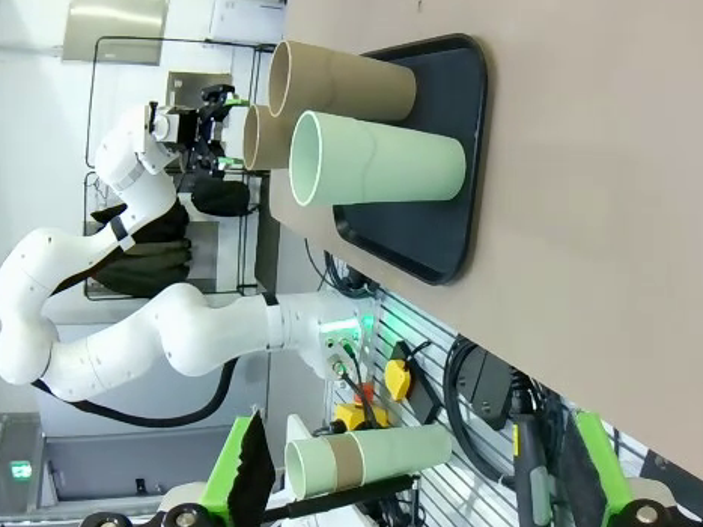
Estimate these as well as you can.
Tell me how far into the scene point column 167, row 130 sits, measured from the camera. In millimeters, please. 835 millimeters
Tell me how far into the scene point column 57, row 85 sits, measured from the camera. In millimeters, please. 3670 millimeters
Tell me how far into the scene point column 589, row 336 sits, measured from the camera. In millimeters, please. 386 millimeters
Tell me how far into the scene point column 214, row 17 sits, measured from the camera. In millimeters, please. 3960 millimeters
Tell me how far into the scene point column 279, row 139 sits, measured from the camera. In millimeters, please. 644 millimeters
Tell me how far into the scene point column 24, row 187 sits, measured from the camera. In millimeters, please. 3780 millimeters
